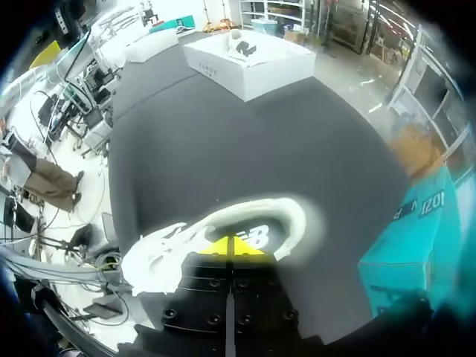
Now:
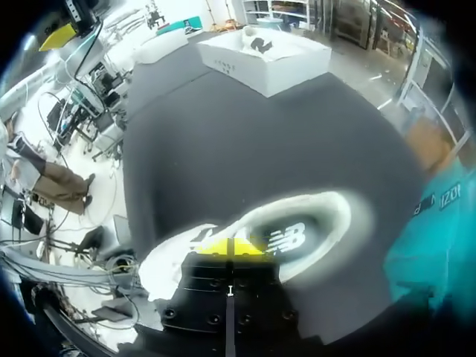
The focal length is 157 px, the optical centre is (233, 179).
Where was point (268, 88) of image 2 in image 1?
[246, 92]
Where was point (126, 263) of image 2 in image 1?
[114, 260]
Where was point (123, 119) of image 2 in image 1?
[112, 117]
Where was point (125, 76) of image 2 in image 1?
[116, 72]
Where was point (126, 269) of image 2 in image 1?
[114, 266]
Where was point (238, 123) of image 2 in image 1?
[215, 127]
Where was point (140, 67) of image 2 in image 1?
[129, 65]
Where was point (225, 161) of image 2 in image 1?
[200, 163]
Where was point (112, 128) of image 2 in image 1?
[101, 125]
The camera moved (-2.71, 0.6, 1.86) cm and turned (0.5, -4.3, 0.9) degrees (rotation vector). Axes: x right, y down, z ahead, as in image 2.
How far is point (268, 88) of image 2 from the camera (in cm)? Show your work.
Match in image 1: (246, 92)
Lens distortion: too large to triangulate
Depth by eye ≈ 31.2 cm
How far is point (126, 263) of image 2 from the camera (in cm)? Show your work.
Match in image 1: (114, 260)
Lens distortion: too large to triangulate
Depth by eye ≈ 76.8 cm
